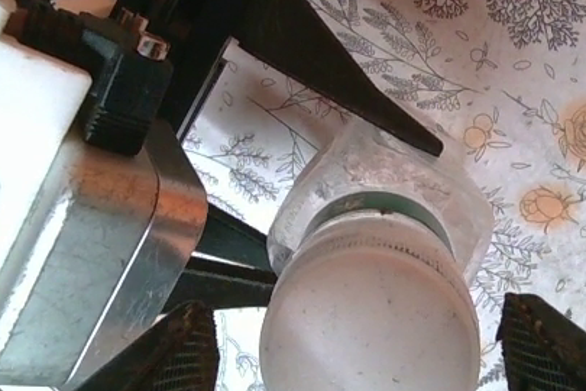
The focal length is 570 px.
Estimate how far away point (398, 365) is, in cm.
9.4
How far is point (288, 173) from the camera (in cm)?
26.5
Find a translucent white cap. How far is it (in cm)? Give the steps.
Location: (369, 352)
Endpoints: (261, 340), (478, 340)
Span in pixels = 478 - 261 = 217 px
Real span ≈ 3.7 cm
Depth = focal length · real span / span in pixels = 570 · 3.7 / 217 = 9.7 cm
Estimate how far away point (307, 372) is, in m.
0.095
